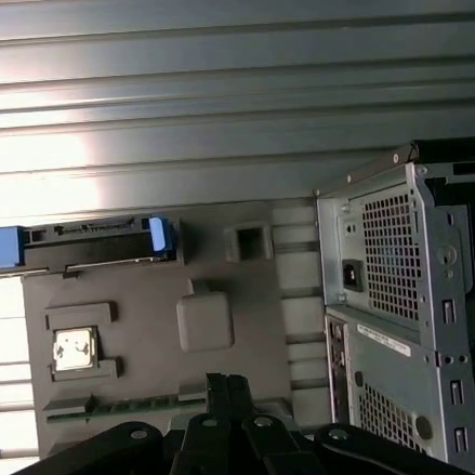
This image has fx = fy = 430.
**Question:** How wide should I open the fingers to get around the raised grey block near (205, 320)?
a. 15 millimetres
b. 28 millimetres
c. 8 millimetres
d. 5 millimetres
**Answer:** b. 28 millimetres

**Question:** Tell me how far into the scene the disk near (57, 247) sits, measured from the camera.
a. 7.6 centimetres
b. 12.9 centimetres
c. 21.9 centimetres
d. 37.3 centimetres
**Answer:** c. 21.9 centimetres

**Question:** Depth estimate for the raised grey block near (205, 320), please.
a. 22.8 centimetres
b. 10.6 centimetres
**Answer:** a. 22.8 centimetres

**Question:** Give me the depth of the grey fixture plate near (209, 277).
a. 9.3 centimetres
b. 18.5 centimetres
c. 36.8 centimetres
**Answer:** c. 36.8 centimetres

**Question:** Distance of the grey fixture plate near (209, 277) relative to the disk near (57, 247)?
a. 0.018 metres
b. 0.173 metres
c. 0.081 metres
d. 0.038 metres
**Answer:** b. 0.173 metres

